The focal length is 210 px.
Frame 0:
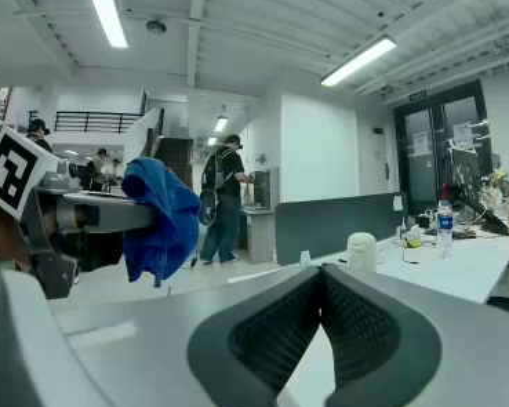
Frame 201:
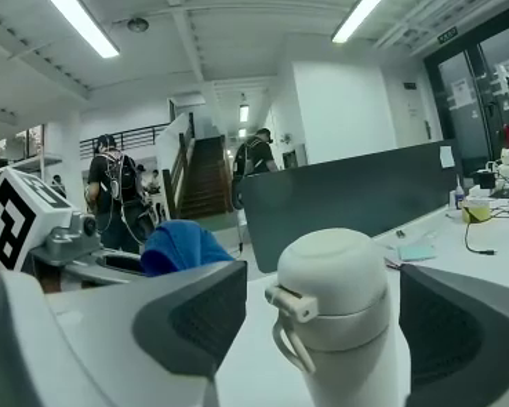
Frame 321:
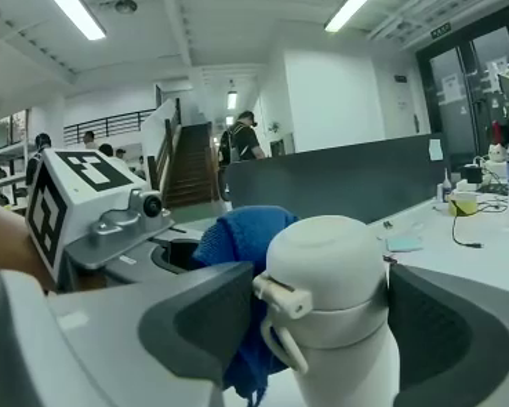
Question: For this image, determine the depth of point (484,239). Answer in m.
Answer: Around 0.3 m

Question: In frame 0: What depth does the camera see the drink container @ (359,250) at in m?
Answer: Around 0.4 m

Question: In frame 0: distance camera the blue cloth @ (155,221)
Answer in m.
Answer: Around 0.2 m

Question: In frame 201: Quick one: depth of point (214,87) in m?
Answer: Around 3.4 m

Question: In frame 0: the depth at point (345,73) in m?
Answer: Around 2.1 m

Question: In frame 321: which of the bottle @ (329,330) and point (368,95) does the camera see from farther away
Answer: Point (368,95)

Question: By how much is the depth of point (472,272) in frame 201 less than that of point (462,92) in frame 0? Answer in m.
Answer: 1.8 m

